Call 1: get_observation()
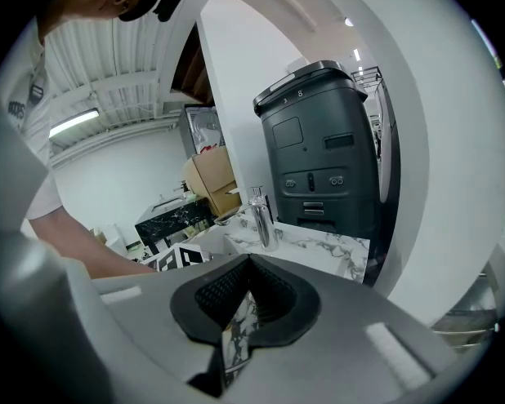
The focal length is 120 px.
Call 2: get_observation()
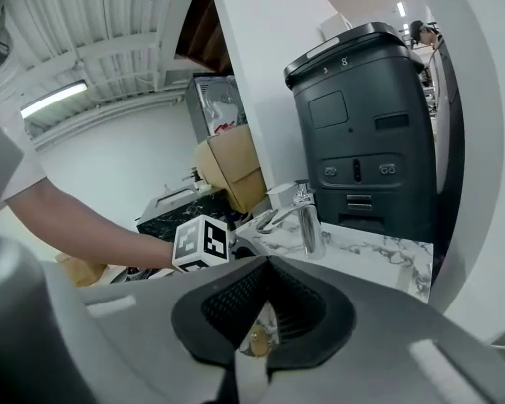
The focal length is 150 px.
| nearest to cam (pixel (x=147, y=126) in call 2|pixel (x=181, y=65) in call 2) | Pixel (x=181, y=65) in call 2. |
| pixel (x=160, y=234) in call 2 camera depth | 72 cm. |
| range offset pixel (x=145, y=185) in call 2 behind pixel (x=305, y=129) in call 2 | 221 cm. |
